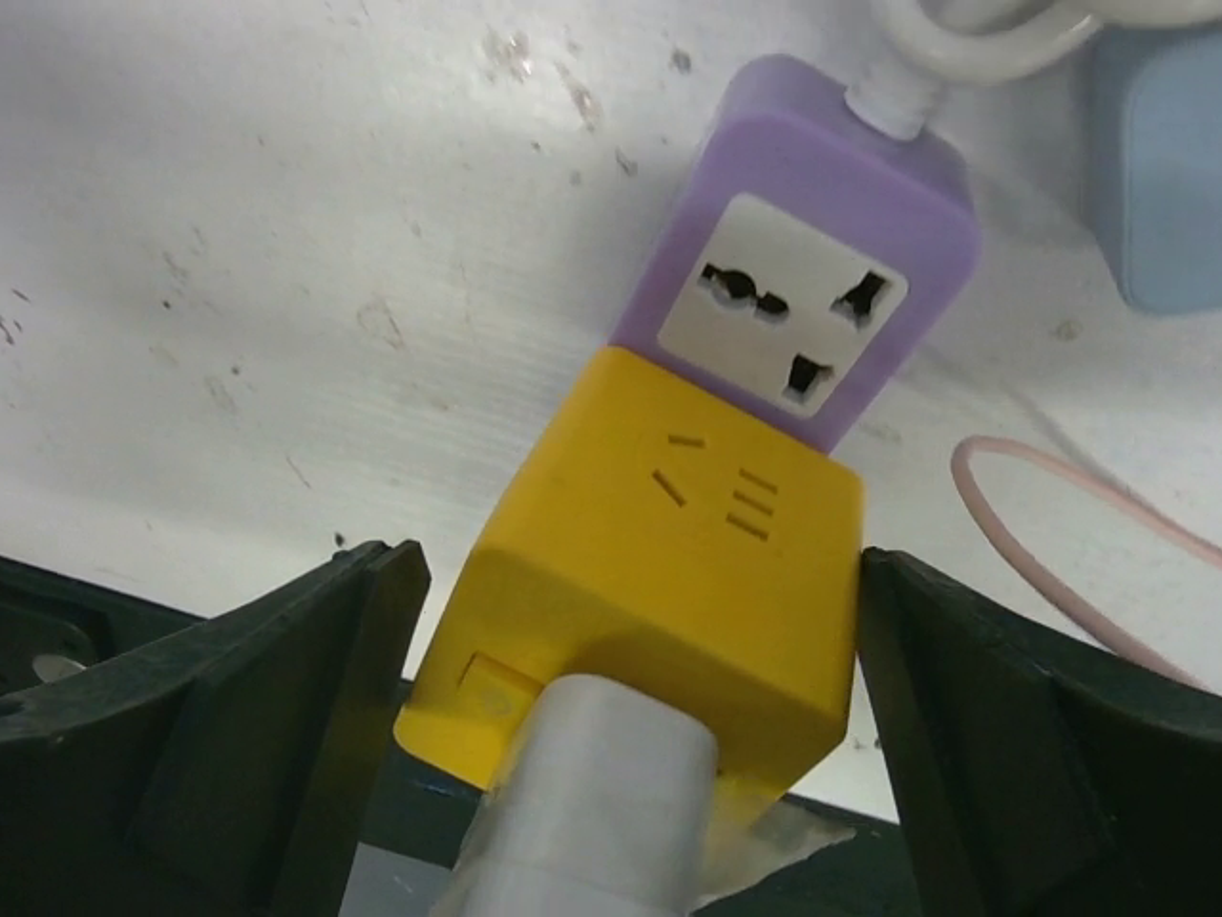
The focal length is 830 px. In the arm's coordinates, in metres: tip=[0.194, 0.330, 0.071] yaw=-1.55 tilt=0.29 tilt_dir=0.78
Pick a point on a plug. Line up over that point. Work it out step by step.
Plug: at (806, 272)
Where the gripper would land: (683, 382)
Gap right in the image ≈ 0.024 m
Gap up in the image ≈ 0.047 m
Image right, in the arm's axes = (cos(yaw), sin(yaw)) = (cos(-1.55), sin(-1.55)) = (0.021, -1.000)
Image up, in the arm's axes = (-sin(yaw), cos(yaw)) = (1.000, 0.021)
Move = gap right × image right + gap up × image up = 0.024 × (0.021, -1.000) + 0.047 × (1.000, 0.021) = (0.048, -0.023) m
Target = tip + move = (0.194, 0.330) + (0.048, -0.023) = (0.242, 0.307) m
Distance to move = √(0.048² + (-0.023)²) = 0.053 m
Lined up before moving (within 0.02 m)? 0.053 ≥ 0.02, so no
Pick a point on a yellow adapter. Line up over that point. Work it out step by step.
Yellow adapter: at (661, 568)
Where the gripper would land: (683, 382)
Gap right in the image ≈ 0.009 m (measured in the arm's xy plane; from this camera angle, the point appears left of the landing spot)
Gap up in the image ≈ 0.020 m (measured in the arm's xy plane; from this camera angle, the point appears below the landing spot)
Image right, in the arm's axes = (cos(yaw), sin(yaw)) = (cos(-1.55), sin(-1.55)) = (0.021, -1.000)
Image up, in the arm's axes = (-sin(yaw), cos(yaw)) = (1.000, 0.021)
Move = gap right × image right + gap up × image up = 0.009 × (0.021, -1.000) + 0.020 × (1.000, 0.021) = (0.020, -0.009) m
Target = tip + move = (0.194, 0.330) + (0.020, -0.009) = (0.214, 0.321) m
Distance to move = √(0.020² + (-0.009)²) = 0.022 m
Lined up before moving (within 0.02 m)? 0.022 ≥ 0.02, so no
